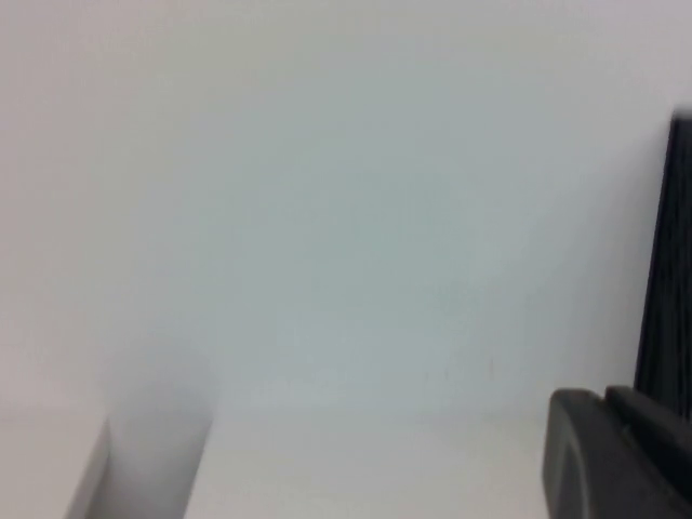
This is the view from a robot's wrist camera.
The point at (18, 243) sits 55.5 centimetres from the camera.
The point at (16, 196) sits 54.2 centimetres from the camera.
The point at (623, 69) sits 52.9 centimetres from the camera.
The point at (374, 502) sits 48.7 centimetres from the camera.
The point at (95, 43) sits 50.7 centimetres from the camera.
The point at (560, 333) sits 60.0 centimetres from the camera.
